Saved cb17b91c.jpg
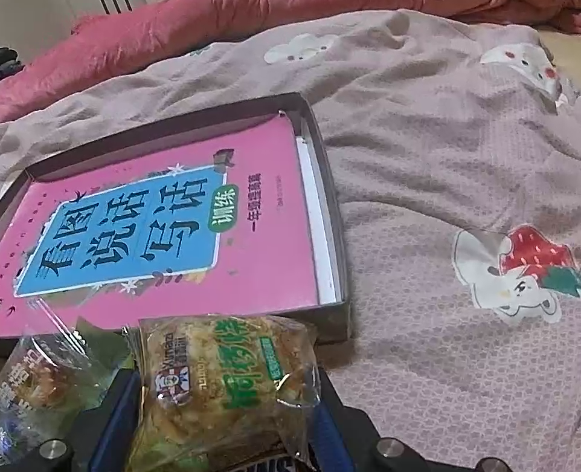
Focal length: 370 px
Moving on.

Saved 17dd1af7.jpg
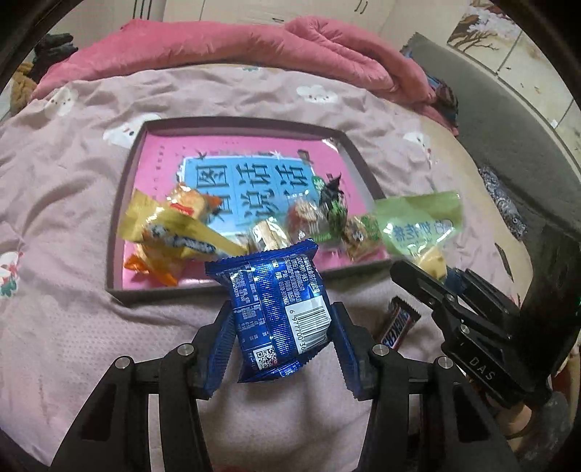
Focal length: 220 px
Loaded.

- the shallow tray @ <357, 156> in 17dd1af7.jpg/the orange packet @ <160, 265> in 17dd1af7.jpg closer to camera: the orange packet
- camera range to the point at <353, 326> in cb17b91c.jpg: 0.17m
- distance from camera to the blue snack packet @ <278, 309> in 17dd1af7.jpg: 0.11m
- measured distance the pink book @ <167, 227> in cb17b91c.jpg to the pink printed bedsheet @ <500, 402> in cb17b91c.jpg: 0.22m
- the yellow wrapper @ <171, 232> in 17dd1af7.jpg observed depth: 0.14m
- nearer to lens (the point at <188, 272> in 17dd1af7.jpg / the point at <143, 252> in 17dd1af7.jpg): the point at <143, 252> in 17dd1af7.jpg
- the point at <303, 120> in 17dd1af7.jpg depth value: 0.33m
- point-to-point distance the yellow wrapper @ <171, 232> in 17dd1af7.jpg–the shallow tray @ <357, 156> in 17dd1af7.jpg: 0.28m
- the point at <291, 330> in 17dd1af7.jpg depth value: 0.10m
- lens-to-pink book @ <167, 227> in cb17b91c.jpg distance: 0.25m
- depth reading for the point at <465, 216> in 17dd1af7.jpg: 0.37m
